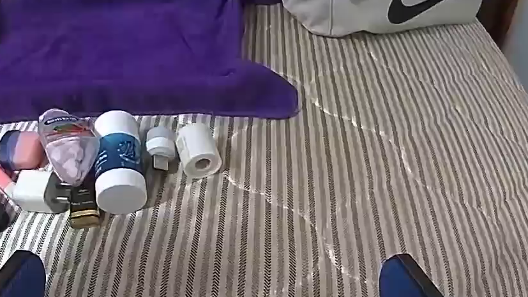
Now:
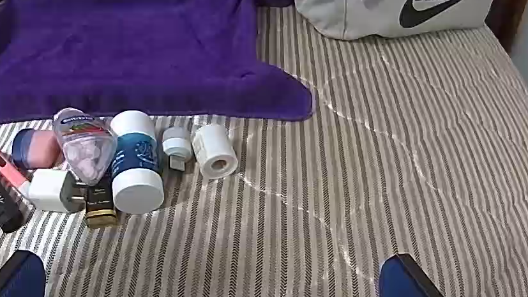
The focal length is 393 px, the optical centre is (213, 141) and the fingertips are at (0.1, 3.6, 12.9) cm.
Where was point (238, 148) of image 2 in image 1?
[223, 147]
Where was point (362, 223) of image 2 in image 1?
[348, 222]
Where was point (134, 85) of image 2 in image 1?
[120, 85]
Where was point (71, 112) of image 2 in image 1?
[56, 113]
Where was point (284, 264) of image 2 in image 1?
[268, 264]
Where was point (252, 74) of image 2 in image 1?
[238, 72]
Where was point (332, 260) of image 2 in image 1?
[317, 259]
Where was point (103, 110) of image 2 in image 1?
[88, 111]
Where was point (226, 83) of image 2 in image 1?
[211, 82]
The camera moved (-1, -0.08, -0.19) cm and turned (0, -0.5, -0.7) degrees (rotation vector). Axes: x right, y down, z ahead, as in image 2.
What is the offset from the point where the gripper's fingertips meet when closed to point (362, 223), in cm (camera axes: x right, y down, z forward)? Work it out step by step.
Same point in image 1: (348, 222)
Lens distortion: too large to triangulate
Depth by eye ~ 26.4 cm
Right of the camera ~ 10.8 cm
Down from the camera ~ 5.9 cm
From the fingertips = (right, down, depth) - fingertips = (10.8, 5.9, 26.4) - (0.1, 3.6, 12.9) = (10.7, 2.3, 13.5) cm
Between the fingers? no
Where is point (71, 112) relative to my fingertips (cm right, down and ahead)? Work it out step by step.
Same point in image 1: (56, 113)
Lens distortion: too large to triangulate
Depth by eye ~ 30.7 cm
Right of the camera ~ -11.6 cm
Down from the camera ~ -2.4 cm
From the fingertips = (right, down, depth) - fingertips = (-11.6, -2.4, 30.7) - (0.1, 3.6, 12.9) = (-11.7, -6.0, 17.8) cm
Between the fingers? no
